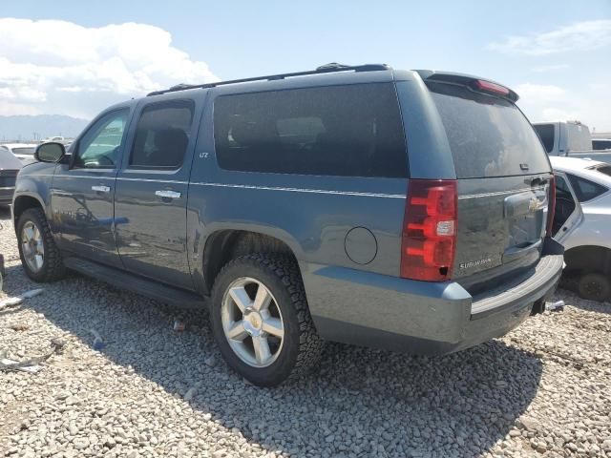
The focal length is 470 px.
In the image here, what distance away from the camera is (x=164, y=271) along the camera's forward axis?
11.9 feet

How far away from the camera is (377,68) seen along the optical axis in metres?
2.63

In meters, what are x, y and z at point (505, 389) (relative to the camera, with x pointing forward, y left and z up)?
(3.04, -1.30, -1.05)

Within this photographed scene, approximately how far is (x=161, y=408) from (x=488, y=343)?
251 centimetres

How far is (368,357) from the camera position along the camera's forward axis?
3459 mm

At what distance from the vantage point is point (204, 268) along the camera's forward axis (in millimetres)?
3271

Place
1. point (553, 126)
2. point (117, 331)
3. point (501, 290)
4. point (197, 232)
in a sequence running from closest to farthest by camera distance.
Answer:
point (501, 290) → point (197, 232) → point (117, 331) → point (553, 126)

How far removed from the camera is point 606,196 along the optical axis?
457 centimetres

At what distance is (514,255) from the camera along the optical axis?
9.15ft

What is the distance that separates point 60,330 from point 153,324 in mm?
749

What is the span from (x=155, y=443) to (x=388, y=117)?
6.93 ft

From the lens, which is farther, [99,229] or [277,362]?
[99,229]

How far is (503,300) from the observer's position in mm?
2568

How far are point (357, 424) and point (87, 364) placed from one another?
198cm

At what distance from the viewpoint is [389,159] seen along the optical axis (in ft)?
7.80

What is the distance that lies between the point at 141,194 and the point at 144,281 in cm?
74

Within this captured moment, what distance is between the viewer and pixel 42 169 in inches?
194

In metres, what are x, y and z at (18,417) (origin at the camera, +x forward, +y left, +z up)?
(2.71, 1.67, -1.09)

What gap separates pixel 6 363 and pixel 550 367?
12.7 feet

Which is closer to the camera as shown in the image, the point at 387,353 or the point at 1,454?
the point at 1,454

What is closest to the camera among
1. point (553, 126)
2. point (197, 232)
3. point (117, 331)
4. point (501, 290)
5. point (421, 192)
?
point (421, 192)

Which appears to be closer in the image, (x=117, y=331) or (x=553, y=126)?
(x=117, y=331)

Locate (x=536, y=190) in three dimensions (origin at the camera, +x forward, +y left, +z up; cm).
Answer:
(300, -148, 25)
